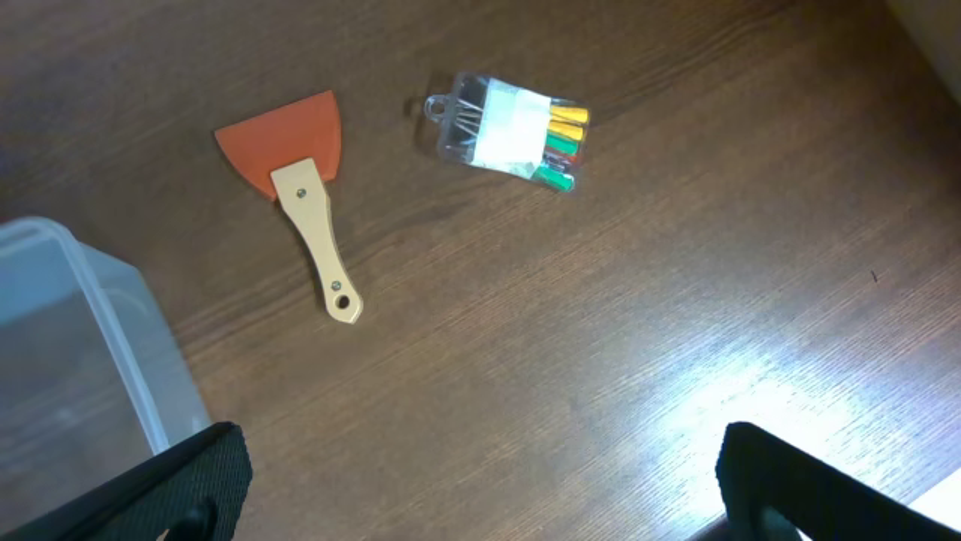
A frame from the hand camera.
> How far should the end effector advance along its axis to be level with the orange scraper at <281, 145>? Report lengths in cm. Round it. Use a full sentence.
For the fingertips to be even with the orange scraper at <281, 145>, the arm must advance 32 centimetres.
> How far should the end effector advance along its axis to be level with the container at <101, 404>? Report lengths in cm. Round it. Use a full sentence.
For the fingertips to be even with the container at <101, 404>, the arm must advance 21 centimetres.
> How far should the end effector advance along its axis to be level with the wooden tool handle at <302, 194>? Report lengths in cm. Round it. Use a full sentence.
For the fingertips to be even with the wooden tool handle at <302, 194>, the arm must advance 29 centimetres.
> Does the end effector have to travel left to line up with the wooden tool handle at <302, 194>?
Yes
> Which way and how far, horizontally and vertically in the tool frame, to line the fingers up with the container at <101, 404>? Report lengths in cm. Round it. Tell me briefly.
Shift 28 centimetres to the left and 17 centimetres down.
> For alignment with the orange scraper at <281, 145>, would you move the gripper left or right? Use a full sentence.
The side of the gripper that the orange scraper at <281, 145> is on is the left.
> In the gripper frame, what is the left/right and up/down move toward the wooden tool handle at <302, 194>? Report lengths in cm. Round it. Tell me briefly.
Shift 13 centimetres to the left and 3 centimetres down.
